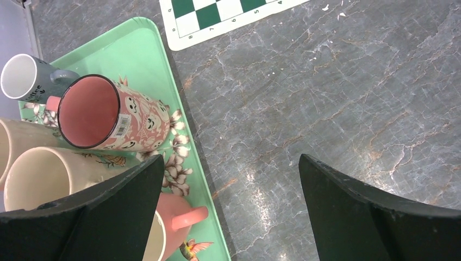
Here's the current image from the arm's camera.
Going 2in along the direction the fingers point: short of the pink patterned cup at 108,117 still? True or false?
True.
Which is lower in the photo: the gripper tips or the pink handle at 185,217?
The pink handle at 185,217.
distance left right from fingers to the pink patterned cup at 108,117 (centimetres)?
Left by 16.3cm.
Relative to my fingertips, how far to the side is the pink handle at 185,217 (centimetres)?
Left by 5.0cm.
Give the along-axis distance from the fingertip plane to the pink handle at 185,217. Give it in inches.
0.3in.
